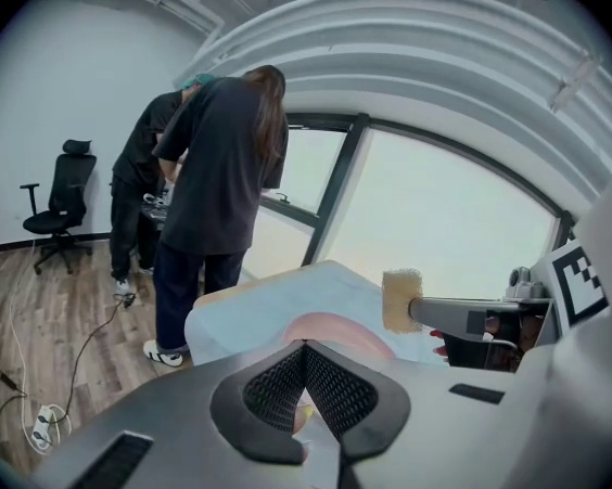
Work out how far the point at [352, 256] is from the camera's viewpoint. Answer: 1.186 metres.
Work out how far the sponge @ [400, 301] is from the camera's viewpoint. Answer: 0.158 metres.
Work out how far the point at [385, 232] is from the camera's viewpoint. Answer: 1.056 metres.
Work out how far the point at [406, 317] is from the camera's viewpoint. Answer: 0.153 metres.
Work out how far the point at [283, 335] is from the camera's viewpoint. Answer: 0.242 metres.
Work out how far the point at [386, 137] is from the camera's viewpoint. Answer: 1.015 metres.
